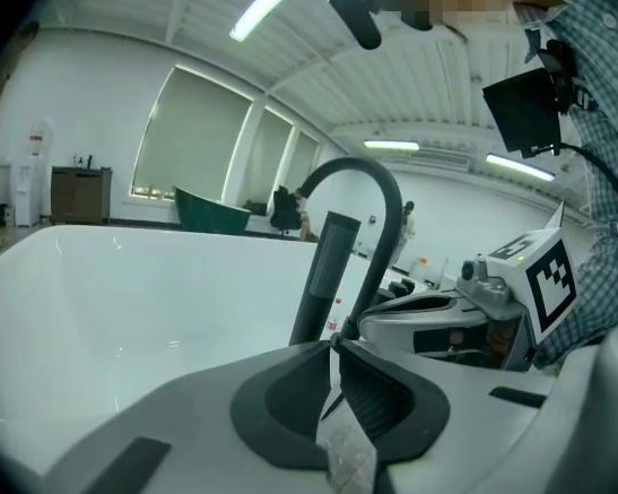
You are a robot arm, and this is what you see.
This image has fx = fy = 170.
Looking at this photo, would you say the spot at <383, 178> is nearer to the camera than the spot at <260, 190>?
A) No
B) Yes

B

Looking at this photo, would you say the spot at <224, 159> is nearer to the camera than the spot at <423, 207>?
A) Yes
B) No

A

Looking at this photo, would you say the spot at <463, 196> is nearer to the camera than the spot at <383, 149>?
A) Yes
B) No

A

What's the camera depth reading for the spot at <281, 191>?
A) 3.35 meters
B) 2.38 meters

A

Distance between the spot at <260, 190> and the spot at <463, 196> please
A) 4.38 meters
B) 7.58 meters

A

